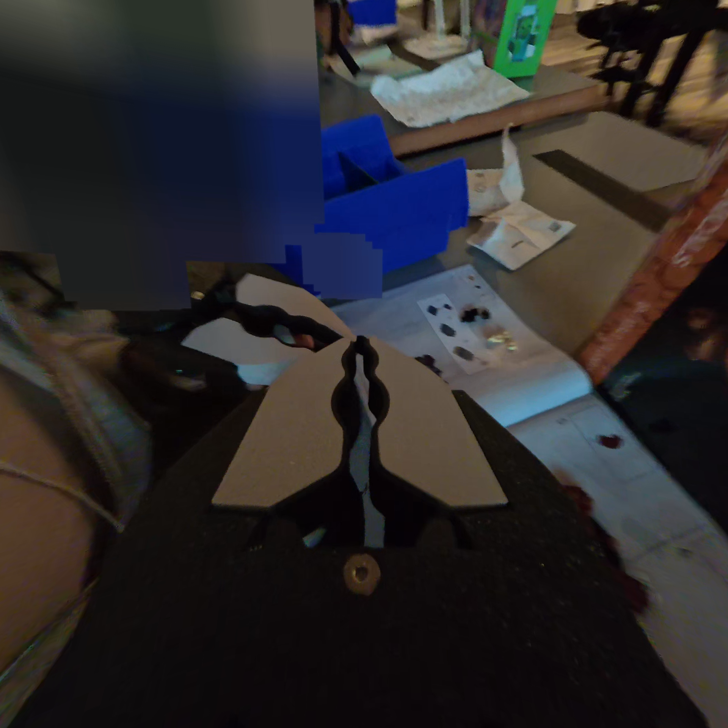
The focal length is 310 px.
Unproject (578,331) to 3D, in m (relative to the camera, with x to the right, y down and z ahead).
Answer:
(0.202, -0.030, 0.288)

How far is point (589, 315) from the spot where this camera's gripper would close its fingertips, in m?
0.272

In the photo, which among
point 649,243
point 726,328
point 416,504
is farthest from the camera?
point 649,243

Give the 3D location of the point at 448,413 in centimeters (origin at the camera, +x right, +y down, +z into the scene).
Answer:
(2.4, 1.4, 8.6)

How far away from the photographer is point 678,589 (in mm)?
176

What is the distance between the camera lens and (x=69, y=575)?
15.7cm

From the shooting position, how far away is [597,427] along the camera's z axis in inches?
9.18

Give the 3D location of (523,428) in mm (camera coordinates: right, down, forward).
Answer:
(126, 51, 240)

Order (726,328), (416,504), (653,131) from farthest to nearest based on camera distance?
(653,131) → (726,328) → (416,504)

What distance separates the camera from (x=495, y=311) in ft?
1.034

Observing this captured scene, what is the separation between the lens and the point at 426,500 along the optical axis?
6.4 cm

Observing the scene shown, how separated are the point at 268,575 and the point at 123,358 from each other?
21.0cm

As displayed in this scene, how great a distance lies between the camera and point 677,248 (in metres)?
0.167

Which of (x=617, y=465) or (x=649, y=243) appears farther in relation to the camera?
(x=649, y=243)

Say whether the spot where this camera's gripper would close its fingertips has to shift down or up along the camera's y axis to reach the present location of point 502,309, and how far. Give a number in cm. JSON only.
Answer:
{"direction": "up", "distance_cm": 4.6}

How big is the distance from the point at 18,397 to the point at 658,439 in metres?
0.380

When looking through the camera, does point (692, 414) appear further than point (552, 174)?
No

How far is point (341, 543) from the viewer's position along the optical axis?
209 mm

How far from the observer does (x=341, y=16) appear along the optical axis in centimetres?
72.5

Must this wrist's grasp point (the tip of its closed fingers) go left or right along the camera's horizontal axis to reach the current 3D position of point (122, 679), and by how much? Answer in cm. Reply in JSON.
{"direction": "left", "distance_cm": 3.0}

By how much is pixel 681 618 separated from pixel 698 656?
0.050 ft

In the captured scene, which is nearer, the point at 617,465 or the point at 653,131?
the point at 617,465

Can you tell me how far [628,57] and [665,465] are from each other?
3343 millimetres

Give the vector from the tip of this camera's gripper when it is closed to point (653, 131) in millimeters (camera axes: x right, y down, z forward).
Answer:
(467, -365, 349)

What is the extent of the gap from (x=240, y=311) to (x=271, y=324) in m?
0.022

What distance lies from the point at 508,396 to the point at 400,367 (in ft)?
0.585

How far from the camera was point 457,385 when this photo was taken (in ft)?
0.867
